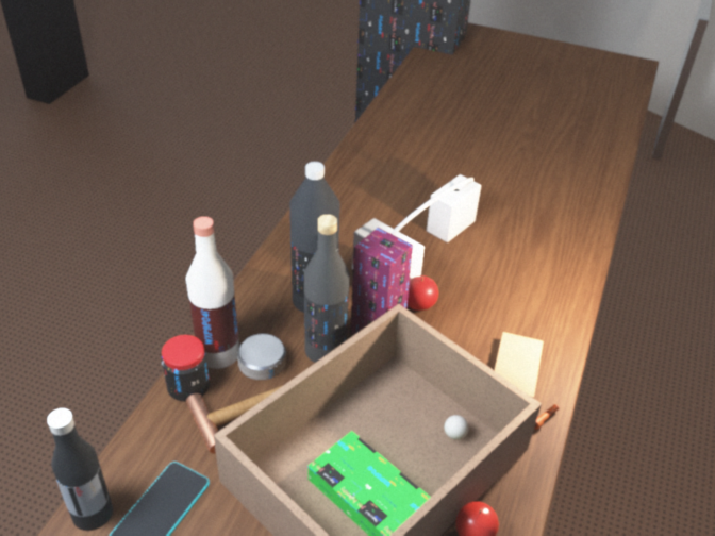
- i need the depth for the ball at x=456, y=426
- Judging by eye, the ball at x=456, y=426 is 129 cm from the camera.
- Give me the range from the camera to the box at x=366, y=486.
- The box at x=366, y=486 is at a depth of 120 cm.
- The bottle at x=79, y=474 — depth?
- The bottle at x=79, y=474 appears at a camera distance of 108 cm.
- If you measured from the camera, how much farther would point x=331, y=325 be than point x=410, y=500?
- Point x=331, y=325 sits deeper in the scene than point x=410, y=500, by 18 cm.
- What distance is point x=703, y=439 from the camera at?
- From the lens, point x=703, y=439 is about 246 cm away.
